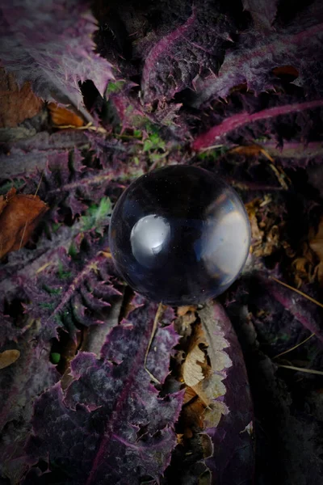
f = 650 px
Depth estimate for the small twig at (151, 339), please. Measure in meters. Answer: 0.397
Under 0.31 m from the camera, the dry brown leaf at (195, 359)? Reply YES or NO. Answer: NO.
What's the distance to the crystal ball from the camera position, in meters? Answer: 0.337
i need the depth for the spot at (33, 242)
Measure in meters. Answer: 0.418
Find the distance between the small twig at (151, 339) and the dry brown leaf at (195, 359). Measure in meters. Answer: 0.029
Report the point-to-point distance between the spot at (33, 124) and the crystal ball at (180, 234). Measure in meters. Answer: 0.151
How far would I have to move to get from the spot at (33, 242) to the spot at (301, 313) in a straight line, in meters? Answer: 0.178
